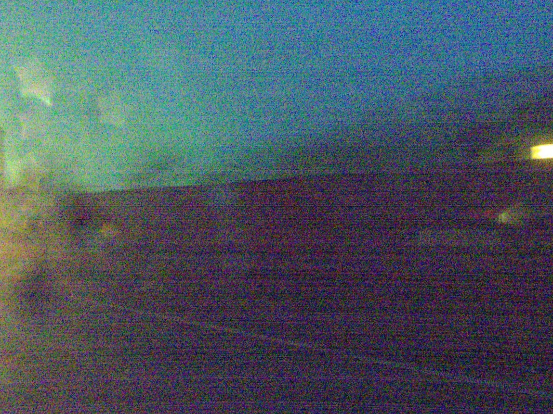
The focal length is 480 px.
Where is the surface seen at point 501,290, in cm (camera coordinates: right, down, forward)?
(244, 88, 533)

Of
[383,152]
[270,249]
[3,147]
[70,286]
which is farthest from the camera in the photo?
[383,152]

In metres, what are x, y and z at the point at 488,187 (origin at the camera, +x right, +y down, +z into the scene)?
(2.76, -0.25, 6.41)

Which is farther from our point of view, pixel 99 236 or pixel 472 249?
pixel 99 236

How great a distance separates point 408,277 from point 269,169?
3.63 metres

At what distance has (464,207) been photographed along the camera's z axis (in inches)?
260

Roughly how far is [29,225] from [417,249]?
37.1ft

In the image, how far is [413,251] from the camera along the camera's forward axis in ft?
23.2

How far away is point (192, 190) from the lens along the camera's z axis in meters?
10.1

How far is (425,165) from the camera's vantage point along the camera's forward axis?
696cm

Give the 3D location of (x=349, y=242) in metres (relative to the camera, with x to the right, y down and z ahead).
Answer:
(1.17, 0.55, 7.76)

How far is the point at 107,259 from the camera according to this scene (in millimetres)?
10326

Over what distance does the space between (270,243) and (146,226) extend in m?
3.61

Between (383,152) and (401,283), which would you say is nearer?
(401,283)

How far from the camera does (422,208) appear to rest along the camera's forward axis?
699 cm

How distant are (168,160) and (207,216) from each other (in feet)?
5.75

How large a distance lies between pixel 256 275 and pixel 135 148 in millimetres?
5689

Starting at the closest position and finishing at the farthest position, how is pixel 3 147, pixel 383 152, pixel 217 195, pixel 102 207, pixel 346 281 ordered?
pixel 346 281, pixel 217 195, pixel 102 207, pixel 3 147, pixel 383 152

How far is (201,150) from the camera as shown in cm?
1022

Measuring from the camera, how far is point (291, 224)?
8481mm

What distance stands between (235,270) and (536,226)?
4.38 metres

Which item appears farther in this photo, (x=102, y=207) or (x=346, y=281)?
(x=102, y=207)

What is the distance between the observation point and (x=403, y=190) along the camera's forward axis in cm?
715
